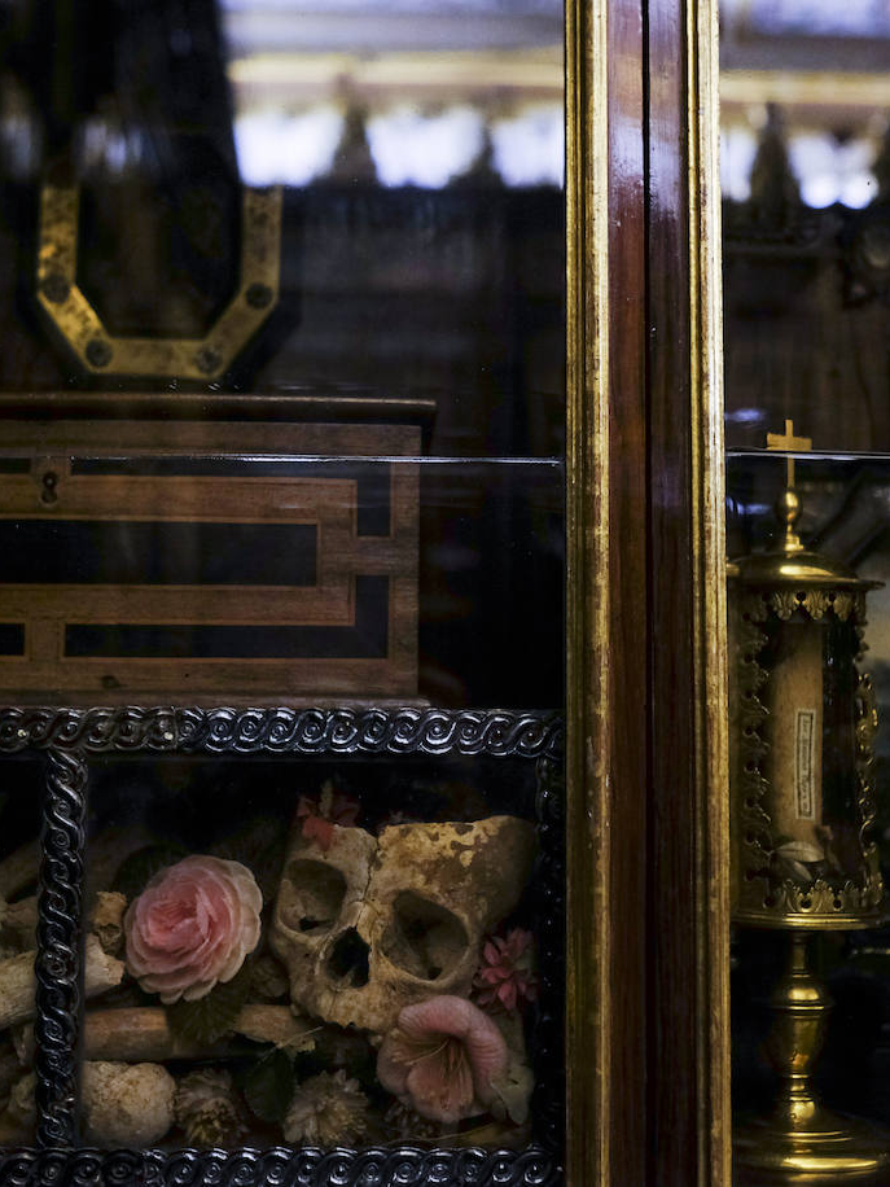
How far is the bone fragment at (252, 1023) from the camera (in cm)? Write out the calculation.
Endpoints: (84, 1035), (315, 1029)
Actual size ≈ 14.7 cm
Size in the image = √((315 - 84)² + (1035 - 1029)²) = 231 px
Focal length ≈ 1470 px
Depth = focal length × actual size / size in the image = 1470 × 14.7 / 231 = 93.5 cm
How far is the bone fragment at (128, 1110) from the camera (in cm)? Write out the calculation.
Endpoints: (81, 1103), (174, 1103)
Actual size ≈ 5.8 cm
Size in the image = 174 - 81 = 93 px
Depth = focal length × actual size / size in the image = 1470 × 5.8 / 93 = 91.7 cm
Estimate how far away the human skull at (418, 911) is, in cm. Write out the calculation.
Endpoints: (274, 901), (520, 901)
Actual size ≈ 15.8 cm
Size in the image = 520 - 274 = 246 px
Depth = focal length × actual size / size in the image = 1470 × 15.8 / 246 = 94.4 cm
